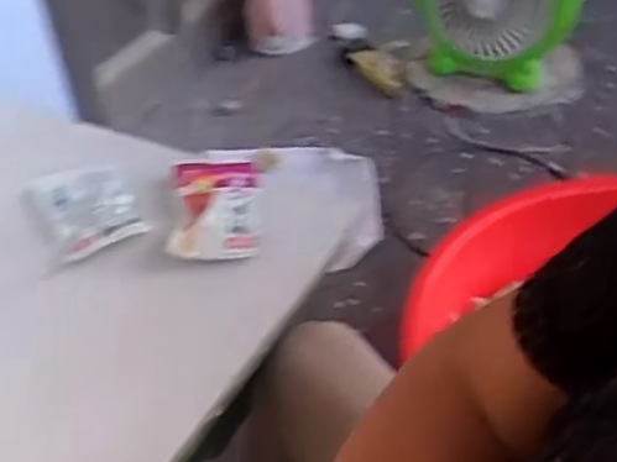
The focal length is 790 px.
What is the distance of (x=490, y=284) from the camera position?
1.14m

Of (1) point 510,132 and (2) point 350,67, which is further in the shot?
(2) point 350,67

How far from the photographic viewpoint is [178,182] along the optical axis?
2.435 feet

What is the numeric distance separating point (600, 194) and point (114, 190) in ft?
2.43

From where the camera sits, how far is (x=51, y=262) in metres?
0.68

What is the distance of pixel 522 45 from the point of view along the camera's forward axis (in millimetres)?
1252

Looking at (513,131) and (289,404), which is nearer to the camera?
(289,404)

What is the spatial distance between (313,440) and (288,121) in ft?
3.83

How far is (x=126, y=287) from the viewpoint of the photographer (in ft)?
2.21

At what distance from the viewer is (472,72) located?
3.990ft

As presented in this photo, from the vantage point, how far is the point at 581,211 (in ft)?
3.79

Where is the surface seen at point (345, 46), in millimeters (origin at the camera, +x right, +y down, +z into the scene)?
(97, -484, 2078)

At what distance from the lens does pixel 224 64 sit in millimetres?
1888

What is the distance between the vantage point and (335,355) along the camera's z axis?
638 mm

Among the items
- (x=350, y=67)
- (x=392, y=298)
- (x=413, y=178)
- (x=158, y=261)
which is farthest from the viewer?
(x=350, y=67)

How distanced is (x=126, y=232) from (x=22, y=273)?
9.3cm

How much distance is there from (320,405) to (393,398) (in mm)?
214

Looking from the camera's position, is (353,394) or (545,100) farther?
(545,100)

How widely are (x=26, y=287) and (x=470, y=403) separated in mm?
429

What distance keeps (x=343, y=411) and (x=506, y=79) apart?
76.5 cm

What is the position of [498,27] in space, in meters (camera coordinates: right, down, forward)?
(0.295, -0.315, 1.233)

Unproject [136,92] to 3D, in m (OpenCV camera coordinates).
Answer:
(-0.360, -0.291, 1.653)

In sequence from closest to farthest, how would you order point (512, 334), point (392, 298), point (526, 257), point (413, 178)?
point (512, 334) < point (526, 257) < point (392, 298) < point (413, 178)
